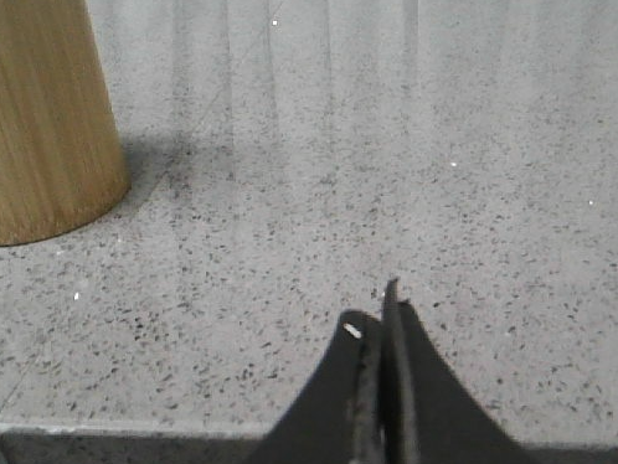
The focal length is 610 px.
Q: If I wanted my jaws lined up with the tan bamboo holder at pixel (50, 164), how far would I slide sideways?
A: left: 13.3 centimeters
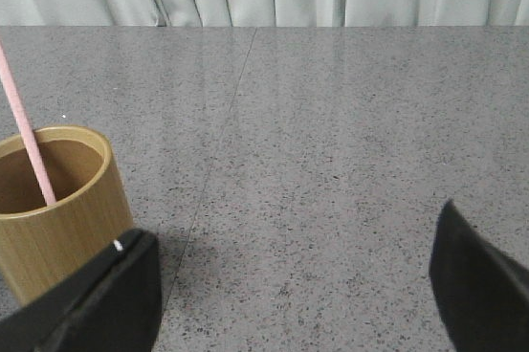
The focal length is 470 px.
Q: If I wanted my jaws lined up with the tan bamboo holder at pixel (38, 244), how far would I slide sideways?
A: left: 13.2 centimeters
